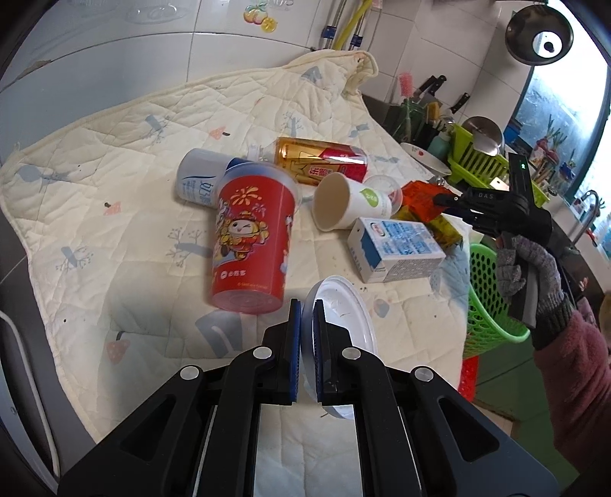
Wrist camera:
depth reading for the point at (283, 140): 31.7 centimeters
depth of the point at (406, 265): 24.1 centimeters
camera depth of the point at (296, 338): 9.1 centimeters
larger camera distance the point at (250, 91) or the point at (319, 449): The point at (250, 91)
range to the point at (282, 301): 17.4 centimeters
depth at the point at (300, 91): 41.3 centimeters
the point at (283, 140) to the point at (319, 449) dist: 36.3 centimeters
